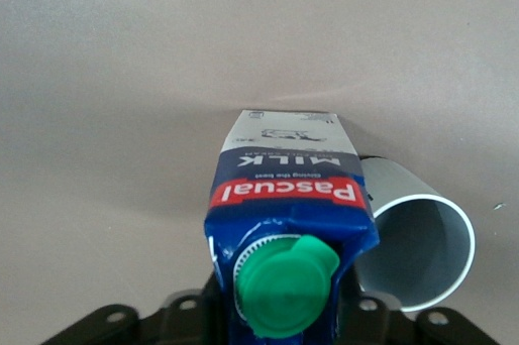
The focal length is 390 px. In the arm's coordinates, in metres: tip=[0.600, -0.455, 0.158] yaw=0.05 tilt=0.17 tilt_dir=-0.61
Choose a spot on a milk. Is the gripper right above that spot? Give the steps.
Milk: pixel (290, 199)
Where the gripper would land: (287, 289)
Gap right in the image ≈ 0.000 m
Gap up in the image ≈ 0.047 m
Image right, in the arm's axes = (cos(yaw), sin(yaw)) = (cos(0.05), sin(0.05)) = (0.999, 0.050)
Image up, in the arm's axes = (-sin(yaw), cos(yaw)) = (-0.050, 0.999)
Move = gap right × image right + gap up × image up = 0.000 × (0.999, 0.050) + 0.047 × (-0.050, 0.999) = (-0.002, 0.047) m
Goal = tip + move = (0.600, -0.455) + (-0.002, 0.047) = (0.598, -0.408) m
Length of the move = √((-0.002)² + 0.047²) = 0.047 m
Lined up (within 0.02 m)? 0.047 ≥ 0.02, so no
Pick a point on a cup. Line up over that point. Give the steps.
Cup: pixel (420, 243)
Where the gripper would land: (287, 289)
Gap right in the image ≈ 0.097 m
Gap up in the image ≈ -0.029 m (as if seen from straight overhead; perspective puts the point's pixel above the landing spot)
Image right, in the arm's axes = (cos(yaw), sin(yaw)) = (cos(0.05), sin(0.05)) = (0.999, 0.050)
Image up, in the arm's axes = (-sin(yaw), cos(yaw)) = (-0.050, 0.999)
Move = gap right × image right + gap up × image up = 0.097 × (0.999, 0.050) + (-0.029) × (-0.050, 0.999) = (0.098, -0.024) m
Goal = tip + move = (0.600, -0.455) + (0.098, -0.024) = (0.698, -0.479) m
Length of the move = √(0.098² + (-0.024)²) = 0.101 m
Lined up before moving (within 0.02 m)? 0.101 ≥ 0.02, so no
